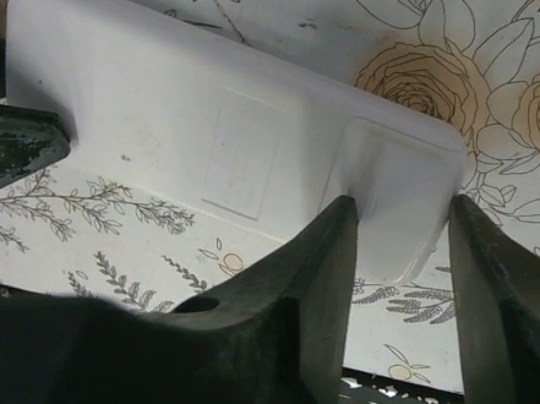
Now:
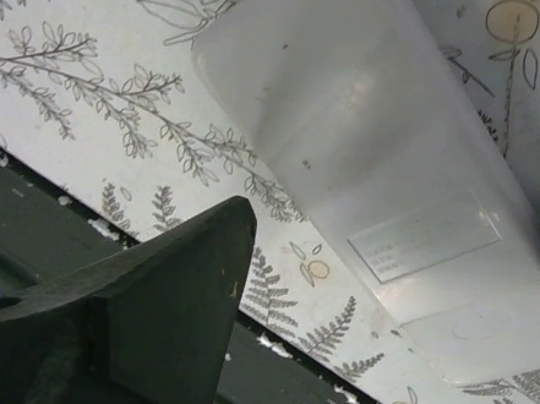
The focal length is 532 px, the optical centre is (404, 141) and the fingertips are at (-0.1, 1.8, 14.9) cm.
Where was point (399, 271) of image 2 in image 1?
[257, 197]
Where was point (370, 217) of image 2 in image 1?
[195, 168]
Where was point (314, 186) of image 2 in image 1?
[143, 171]
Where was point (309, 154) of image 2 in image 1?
[121, 149]
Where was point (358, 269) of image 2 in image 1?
[232, 221]
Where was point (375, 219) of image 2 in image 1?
[200, 167]
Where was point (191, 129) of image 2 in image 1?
[79, 193]
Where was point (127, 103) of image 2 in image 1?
[36, 198]
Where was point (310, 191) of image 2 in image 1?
[144, 177]
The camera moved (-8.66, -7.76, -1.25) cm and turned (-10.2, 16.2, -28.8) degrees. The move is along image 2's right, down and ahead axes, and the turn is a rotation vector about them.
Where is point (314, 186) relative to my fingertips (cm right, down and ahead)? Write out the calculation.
Same point in image 1: (143, 171)
Lens distortion: small
Without the rotation = (143, 171) rotated by (10.2, -16.2, 28.8) degrees = (-36, -130)
Shift in x = -36 - 314 = -350 px
Pixels from centre = -36 - 404 = -440 px
Depth = (focal length · move right - pixels from centre · move ahead) / shift = (532 · (-8.66) - (-440) · (-1.25)) / (-350) = (-4607.12 - 550) / (-350) = -5157.12 / (-350) = 14.7 cm
Right of the camera = (x - centre x) · depth / focal length = (314 - 404) · 14.7 / 532 = -2.5 cm
Down from the camera = (y - centre y) · depth / focal length = (186 - 141) · 14.7 / 532 = 1.2 cm
Offset = (right, down, depth) - fingertips = (-2.5, 1.2, 14.7) - (-0.1, 1.8, 14.9) = (-2.4, -0.6, -0.2) cm
Between the fingers? maybe
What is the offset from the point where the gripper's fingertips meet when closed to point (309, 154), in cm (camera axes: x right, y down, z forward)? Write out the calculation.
Same point in image 1: (121, 149)
Lens distortion: small
Without the rotation = (121, 149) rotated by (10.2, -16.2, 28.8) degrees = (-55, -173)
Shift in x = -55 - 309 = -364 px
Pixels from centre = -55 - 404 = -459 px
Depth = (focal length · move right - pixels from centre · move ahead) / shift = (532 · (-8.66) - (-459) · (-1.25)) / (-364) = (-4607.12 - 573.75) / (-364) = -5180.87 / (-364) = 14.2 cm
Right of the camera = (x - centre x) · depth / focal length = (309 - 404) · 14.2 / 532 = -2.5 cm
Down from the camera = (y - centre y) · depth / focal length = (154 - 141) · 14.2 / 532 = 0.3 cm
Offset = (right, down, depth) - fingertips = (-2.5, 0.3, 14.2) - (-0.1, 1.8, 14.9) = (-2.4, -1.5, -0.7) cm
Between the fingers? maybe
